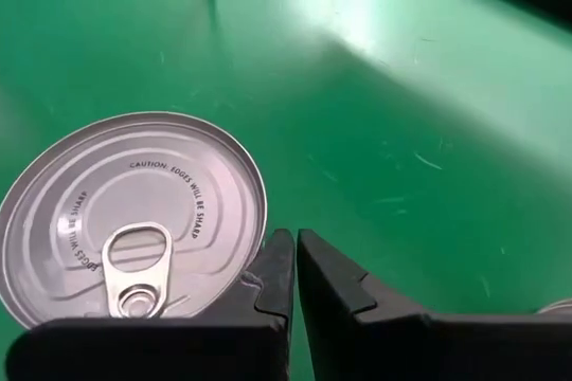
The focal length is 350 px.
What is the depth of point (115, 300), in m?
0.095
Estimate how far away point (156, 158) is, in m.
0.122
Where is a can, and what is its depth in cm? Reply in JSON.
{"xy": [129, 225], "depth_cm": 10.7}
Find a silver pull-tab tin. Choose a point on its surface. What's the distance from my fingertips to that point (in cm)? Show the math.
Where the fingertips would meet: at (301, 247), depth ≈ 10.9 cm
Silver pull-tab tin: at (137, 289), depth ≈ 9.8 cm
Ahead = object depth - fingertip depth = 9.8 - 10.9 = -1.1 cm
Right of the fingertips ≈ -4.8 cm
Down from the fingertips ≈ 1.1 cm
Total distance = √(ahead² + right² + down²) = √((-1.1)² + (-4.8)² + 1.1²) = 5.0 cm
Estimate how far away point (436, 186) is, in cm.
19.8
